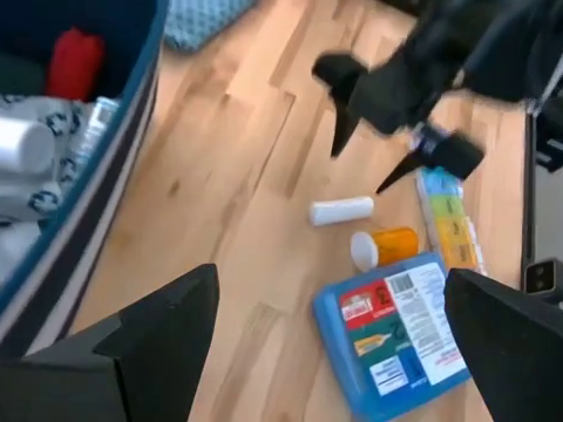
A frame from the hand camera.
Operator: Tell me the distance from the camera to the surface at (130, 298). [inches] Tell me briefly.
Robot: Somewhere near 15.0 in.
Operator: How far from the surface at (378, 122) is the surface at (282, 354)? [inches] Tell me briefly.
Robot: I get 9.8 in.
Operator: Is it the surface at (263, 70) or the surface at (441, 356) that's closer to the camera? Tell me briefly.
Robot: The surface at (441, 356), I think.
Operator: How far back from the lens is the surface at (378, 122)? [inches] Tell me briefly.
Robot: Maybe 12.8 in.
Operator: What's the length of the vector from the surface at (199, 97) to the surface at (441, 356)? [inches] Tell me briefly.
Robot: It's about 16.8 in.
Operator: For this image, determine the depth of the surface at (282, 354). [inches] Tell me briefly.
Robot: 15.5 in, roughly.
